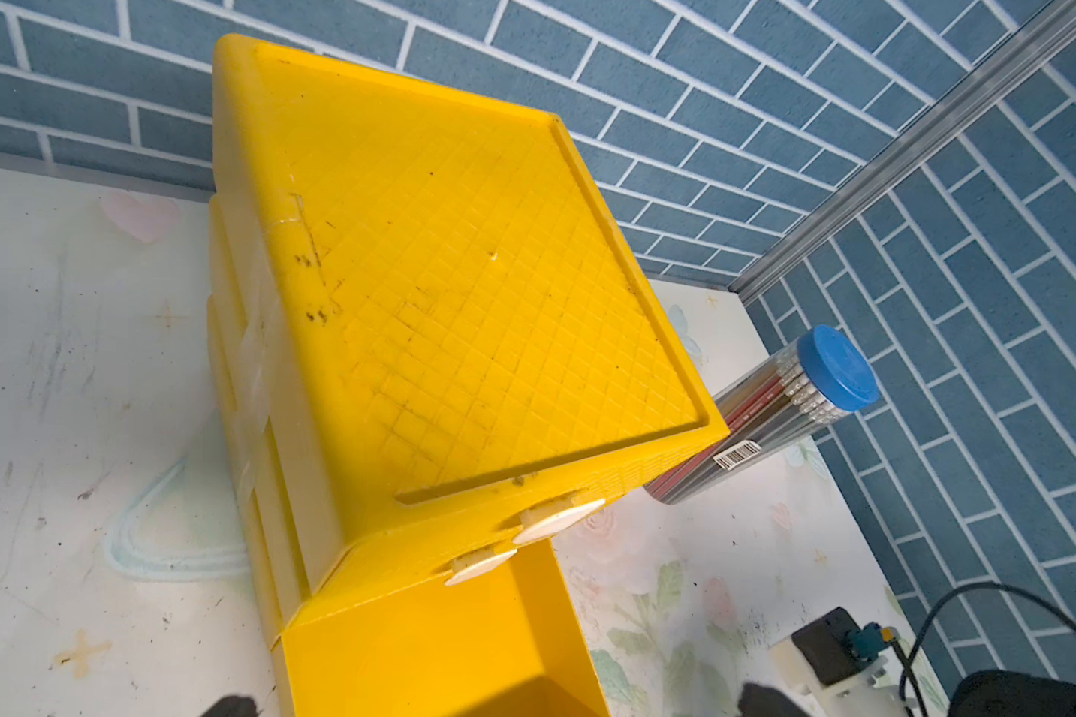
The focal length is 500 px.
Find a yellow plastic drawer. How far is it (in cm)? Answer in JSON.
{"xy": [460, 363], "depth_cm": 18.7}
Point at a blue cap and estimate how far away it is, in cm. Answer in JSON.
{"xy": [836, 366], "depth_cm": 37.3}
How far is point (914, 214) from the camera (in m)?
0.66
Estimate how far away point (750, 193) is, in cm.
66.4
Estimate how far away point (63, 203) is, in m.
0.38
